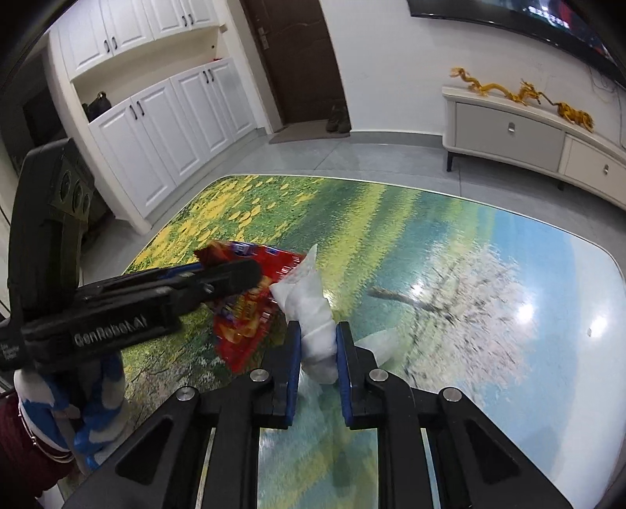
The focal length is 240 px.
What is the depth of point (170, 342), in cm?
17.2
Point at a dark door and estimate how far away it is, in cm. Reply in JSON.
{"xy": [297, 59], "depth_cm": 154.9}
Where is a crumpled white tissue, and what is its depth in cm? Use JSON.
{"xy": [313, 313], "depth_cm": 11.7}
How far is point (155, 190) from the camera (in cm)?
140.5
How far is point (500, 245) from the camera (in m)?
0.153
